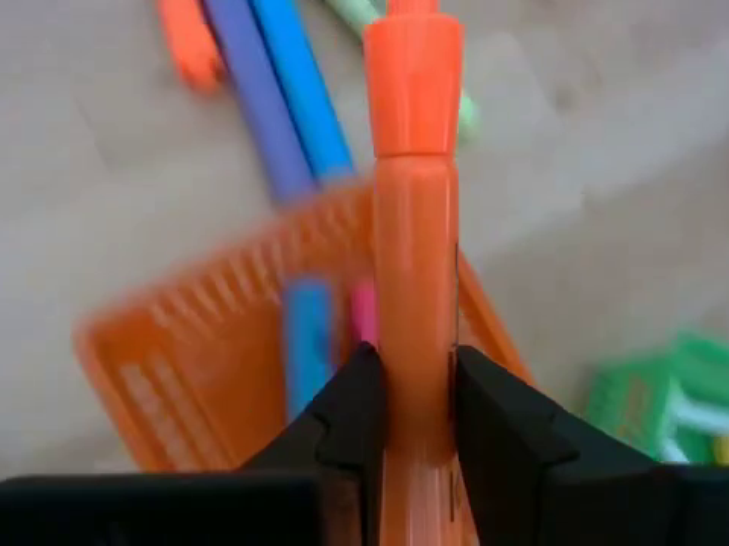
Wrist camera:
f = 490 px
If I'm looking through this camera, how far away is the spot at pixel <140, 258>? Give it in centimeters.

19.0 cm

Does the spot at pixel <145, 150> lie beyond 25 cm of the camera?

no

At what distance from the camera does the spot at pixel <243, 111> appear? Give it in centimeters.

20.7 cm

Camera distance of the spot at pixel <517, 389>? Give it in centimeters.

8.2 cm

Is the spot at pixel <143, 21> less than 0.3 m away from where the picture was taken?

yes

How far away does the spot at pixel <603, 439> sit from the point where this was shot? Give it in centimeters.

6.5 cm

